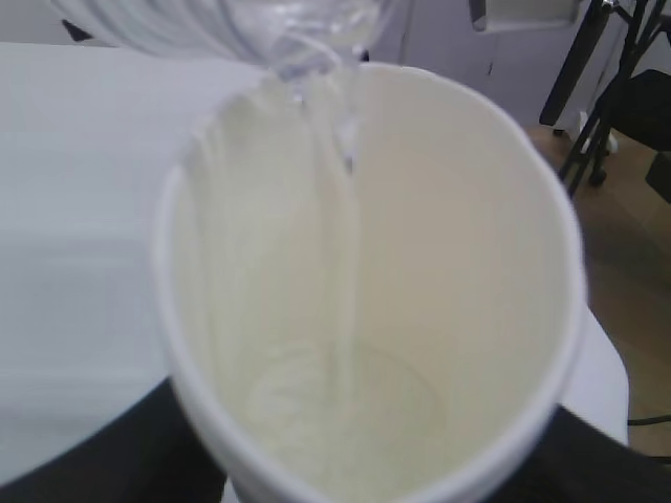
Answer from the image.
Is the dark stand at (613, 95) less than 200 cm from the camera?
yes
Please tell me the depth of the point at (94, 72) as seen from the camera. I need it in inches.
about 17 in
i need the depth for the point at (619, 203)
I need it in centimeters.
about 147 cm
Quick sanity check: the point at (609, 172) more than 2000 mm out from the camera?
no
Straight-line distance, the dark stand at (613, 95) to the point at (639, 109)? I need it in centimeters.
about 7 cm
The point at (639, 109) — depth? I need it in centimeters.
about 112 cm
